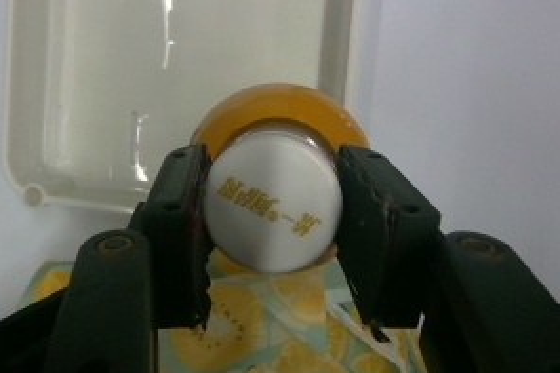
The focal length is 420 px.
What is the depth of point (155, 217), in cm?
7.7
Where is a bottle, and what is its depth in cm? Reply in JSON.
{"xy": [252, 217], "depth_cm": 9.2}
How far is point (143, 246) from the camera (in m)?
0.073
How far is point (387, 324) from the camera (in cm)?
8.0
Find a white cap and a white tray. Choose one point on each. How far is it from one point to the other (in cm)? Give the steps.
White cap: at (271, 198), depth ~ 9.1 cm
White tray: at (157, 23), depth ~ 26.9 cm
Difference across the image ~ 11.6 cm
Depth difference = 26.9 - 9.1 = 17.8 cm
Total distance = sqrt(difference across the image**2 + depth difference**2) = sqrt(11.6**2 + 17.8**2) = 21.2 cm
